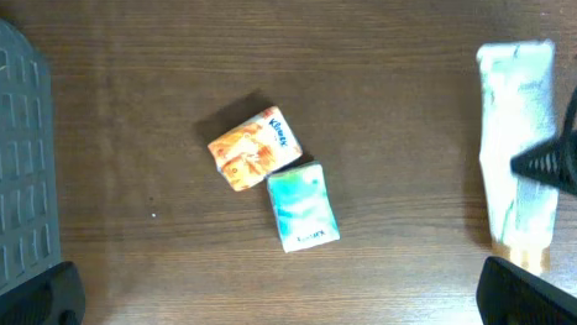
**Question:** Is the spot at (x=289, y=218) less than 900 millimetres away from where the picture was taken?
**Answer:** Yes.

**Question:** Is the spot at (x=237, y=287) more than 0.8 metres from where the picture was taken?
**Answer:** No.

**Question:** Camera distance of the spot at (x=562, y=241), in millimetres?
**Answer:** Looks like 419 millimetres.

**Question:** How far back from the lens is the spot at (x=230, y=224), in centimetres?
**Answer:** The camera is 40.1 centimetres from the spot at (x=230, y=224).

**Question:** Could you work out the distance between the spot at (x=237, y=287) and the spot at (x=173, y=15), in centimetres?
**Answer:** About 27.6 centimetres apart.

